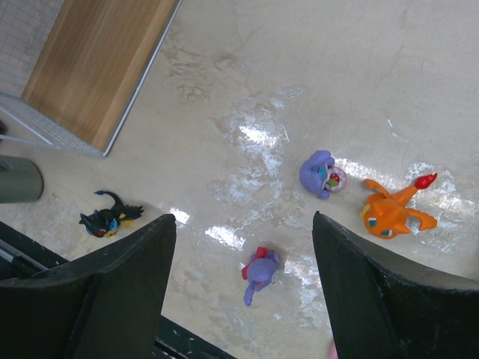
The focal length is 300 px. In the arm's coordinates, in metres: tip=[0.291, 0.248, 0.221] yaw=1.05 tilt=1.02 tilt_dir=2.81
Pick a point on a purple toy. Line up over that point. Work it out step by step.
Purple toy: at (315, 173)
Where the gripper would land: (297, 217)
Error right in the picture ~ 0.027 m
Error up in the picture ~ 0.039 m
Picture right, in the arm's axes = (cos(yaw), sin(yaw)) = (cos(1.05), sin(1.05)) = (0.498, 0.867)
Picture up, in the arm's axes = (-sin(yaw), cos(yaw)) = (-0.867, 0.498)
Move = error right * picture right + error up * picture up = 0.027 * (0.498, 0.867) + 0.039 * (-0.867, 0.498) = (-0.020, 0.043) m
Target = tip + move = (0.291, 0.248) + (-0.020, 0.043) = (0.271, 0.291) m
Length of the move = sqrt((-0.020)**2 + 0.043**2) = 0.047 m
Already lined up (within 0.02 m)? 0.047 >= 0.02, so no
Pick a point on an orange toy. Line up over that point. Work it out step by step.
Orange toy: at (385, 215)
Where the gripper would land: (297, 217)
Error right in the picture ~ 0.086 m
Error up in the picture ~ 0.002 m
Picture right, in the arm's axes = (cos(yaw), sin(yaw)) = (cos(1.05), sin(1.05)) = (0.498, 0.867)
Picture up, in the arm's axes = (-sin(yaw), cos(yaw)) = (-0.867, 0.498)
Move = error right * picture right + error up * picture up = 0.086 * (0.498, 0.867) + 0.002 * (-0.867, 0.498) = (0.041, 0.076) m
Target = tip + move = (0.291, 0.248) + (0.041, 0.076) = (0.332, 0.324) m
Length of the move = sqrt(0.041**2 + 0.076**2) = 0.086 m
Already lined up (within 0.02 m)? 0.086 >= 0.02, so no
